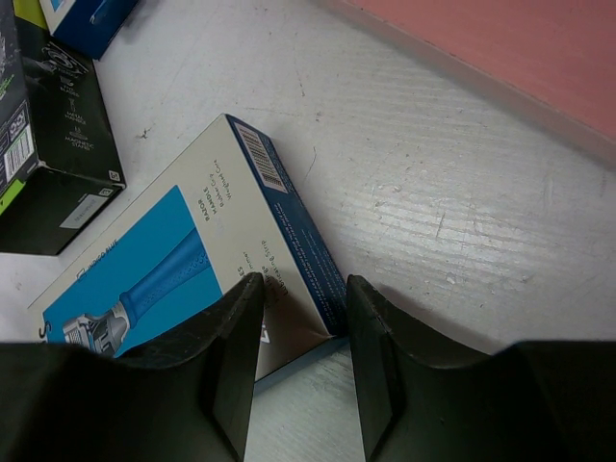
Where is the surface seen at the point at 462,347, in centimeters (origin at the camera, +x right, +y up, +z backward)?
(3.2, -2.4, -7.7)

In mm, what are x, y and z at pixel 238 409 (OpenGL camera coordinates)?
(-17, -46, -96)

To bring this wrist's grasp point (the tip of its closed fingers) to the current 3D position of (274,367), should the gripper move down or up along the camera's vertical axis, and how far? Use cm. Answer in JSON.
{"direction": "down", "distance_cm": 3.3}

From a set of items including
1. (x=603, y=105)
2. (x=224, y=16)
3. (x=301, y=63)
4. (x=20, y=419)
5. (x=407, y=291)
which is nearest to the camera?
(x=20, y=419)

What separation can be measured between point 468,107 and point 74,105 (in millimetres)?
251

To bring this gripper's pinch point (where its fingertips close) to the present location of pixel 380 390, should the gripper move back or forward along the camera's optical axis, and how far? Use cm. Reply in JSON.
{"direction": "back", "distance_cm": 7.1}

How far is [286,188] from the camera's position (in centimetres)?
17.6

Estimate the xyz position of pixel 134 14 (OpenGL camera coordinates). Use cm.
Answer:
(-13.1, 16.3, -28.5)

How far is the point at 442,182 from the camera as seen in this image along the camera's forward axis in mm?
150

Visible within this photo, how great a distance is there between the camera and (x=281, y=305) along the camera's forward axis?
0.14 metres

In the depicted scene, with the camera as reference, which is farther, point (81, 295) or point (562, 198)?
point (81, 295)

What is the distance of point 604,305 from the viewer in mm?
118

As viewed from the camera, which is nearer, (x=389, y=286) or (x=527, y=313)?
(x=527, y=313)

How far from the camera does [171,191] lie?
17.9 centimetres

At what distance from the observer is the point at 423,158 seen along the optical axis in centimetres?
15.5

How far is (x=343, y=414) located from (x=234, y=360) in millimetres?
87

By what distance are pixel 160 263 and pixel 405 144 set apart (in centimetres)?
12.4

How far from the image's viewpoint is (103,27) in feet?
0.93

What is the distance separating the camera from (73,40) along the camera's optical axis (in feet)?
0.92

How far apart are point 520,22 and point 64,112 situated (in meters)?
0.26

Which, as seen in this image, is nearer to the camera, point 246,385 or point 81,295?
point 246,385

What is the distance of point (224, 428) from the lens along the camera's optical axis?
0.08 m

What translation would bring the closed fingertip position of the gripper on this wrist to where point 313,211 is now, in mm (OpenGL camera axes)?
(6, 27, -29)

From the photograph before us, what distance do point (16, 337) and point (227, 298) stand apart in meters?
0.30

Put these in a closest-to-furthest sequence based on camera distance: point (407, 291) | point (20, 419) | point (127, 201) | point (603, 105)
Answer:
point (20, 419), point (603, 105), point (407, 291), point (127, 201)

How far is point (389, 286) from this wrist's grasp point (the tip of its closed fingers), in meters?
0.04

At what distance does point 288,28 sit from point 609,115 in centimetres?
15.7
